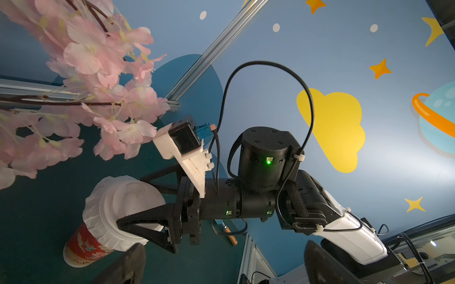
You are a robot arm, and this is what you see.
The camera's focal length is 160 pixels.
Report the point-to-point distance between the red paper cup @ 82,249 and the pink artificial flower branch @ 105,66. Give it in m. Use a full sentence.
Measured in 3D, the distance from the red paper cup @ 82,249 to the pink artificial flower branch @ 105,66 is 0.268 m.
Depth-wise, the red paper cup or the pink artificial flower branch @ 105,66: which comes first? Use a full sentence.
Of the red paper cup and the pink artificial flower branch @ 105,66, nearest the camera position is the pink artificial flower branch.
